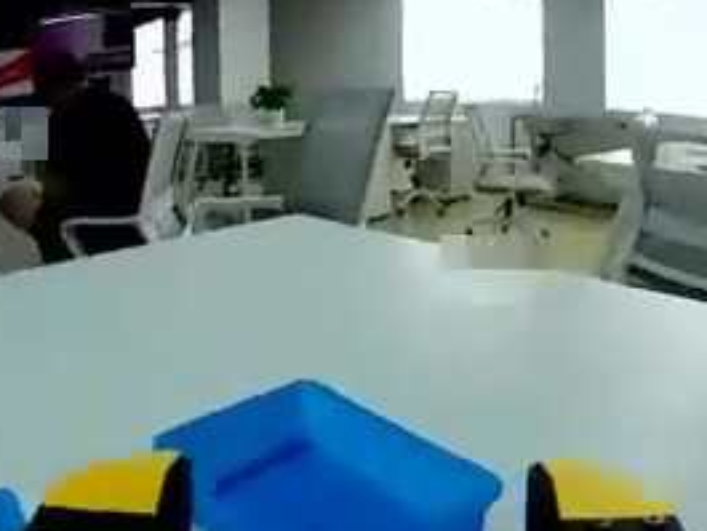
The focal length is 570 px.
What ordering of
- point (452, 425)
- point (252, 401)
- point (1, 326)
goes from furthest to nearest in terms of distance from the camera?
point (1, 326) → point (452, 425) → point (252, 401)

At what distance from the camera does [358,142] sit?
137.8cm

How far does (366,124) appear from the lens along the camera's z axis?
4.477 feet

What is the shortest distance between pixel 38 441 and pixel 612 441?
44.1cm

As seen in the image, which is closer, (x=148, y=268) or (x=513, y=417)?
(x=513, y=417)

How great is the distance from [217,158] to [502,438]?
410.3 centimetres

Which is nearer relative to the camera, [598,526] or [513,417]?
[598,526]

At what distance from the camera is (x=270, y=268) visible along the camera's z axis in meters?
0.806

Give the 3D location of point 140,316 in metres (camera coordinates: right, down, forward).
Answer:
(-0.252, 0.063, 0.633)

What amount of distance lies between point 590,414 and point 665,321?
9.34 inches

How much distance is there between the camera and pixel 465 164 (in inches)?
177.30

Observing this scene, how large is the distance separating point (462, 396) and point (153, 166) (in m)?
1.648

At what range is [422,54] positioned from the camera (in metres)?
5.098

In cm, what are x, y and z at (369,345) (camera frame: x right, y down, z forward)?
(1.6, 8.1, 56.4)

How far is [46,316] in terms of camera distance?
617 mm

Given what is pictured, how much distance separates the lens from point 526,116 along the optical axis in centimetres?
447.6

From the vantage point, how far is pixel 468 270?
2.571ft

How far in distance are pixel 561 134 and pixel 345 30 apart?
250.8 cm

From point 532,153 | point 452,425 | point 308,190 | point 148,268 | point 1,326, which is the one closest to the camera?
point 452,425

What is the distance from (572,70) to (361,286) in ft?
14.252

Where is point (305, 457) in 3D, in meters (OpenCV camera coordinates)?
(-0.033, 0.135, 0.379)

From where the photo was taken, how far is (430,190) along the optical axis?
4477 mm

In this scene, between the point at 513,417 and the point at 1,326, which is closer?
the point at 513,417
